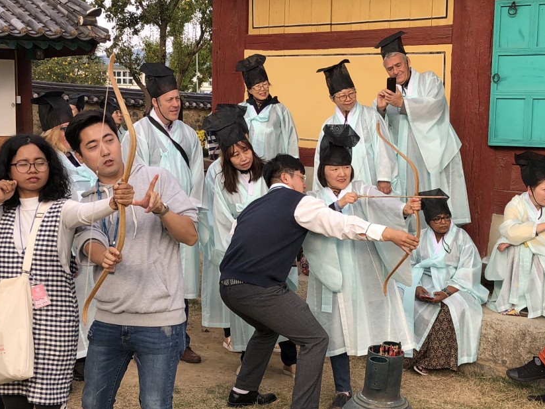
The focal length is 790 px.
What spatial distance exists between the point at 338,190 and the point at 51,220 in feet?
6.72

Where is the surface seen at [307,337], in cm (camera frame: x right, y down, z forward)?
(19, 74, 440)

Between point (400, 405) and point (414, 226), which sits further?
point (414, 226)

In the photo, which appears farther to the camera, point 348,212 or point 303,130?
point 303,130

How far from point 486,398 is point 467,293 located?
85 cm

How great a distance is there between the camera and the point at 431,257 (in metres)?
5.82

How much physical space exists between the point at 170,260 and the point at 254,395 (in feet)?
6.25

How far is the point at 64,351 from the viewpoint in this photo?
333 cm

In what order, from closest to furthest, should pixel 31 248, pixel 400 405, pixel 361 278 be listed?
pixel 31 248
pixel 400 405
pixel 361 278

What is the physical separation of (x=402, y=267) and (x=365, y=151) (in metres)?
1.47

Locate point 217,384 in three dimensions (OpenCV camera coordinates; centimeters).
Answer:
(-39, 126, 552)

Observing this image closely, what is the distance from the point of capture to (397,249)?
4.75 metres

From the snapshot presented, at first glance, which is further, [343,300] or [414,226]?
[414,226]

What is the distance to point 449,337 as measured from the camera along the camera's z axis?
5.62 meters

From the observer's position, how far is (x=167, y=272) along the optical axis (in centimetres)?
338

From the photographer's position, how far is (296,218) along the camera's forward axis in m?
4.30

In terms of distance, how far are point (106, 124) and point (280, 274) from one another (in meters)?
1.48

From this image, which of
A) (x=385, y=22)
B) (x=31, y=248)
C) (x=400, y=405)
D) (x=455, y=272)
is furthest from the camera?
(x=385, y=22)

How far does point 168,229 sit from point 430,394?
2753 millimetres

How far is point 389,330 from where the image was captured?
16.0ft

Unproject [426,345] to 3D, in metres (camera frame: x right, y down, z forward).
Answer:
(1.10, 1.00, 5.64)

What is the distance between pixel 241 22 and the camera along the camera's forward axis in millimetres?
8199

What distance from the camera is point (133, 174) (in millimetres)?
3459
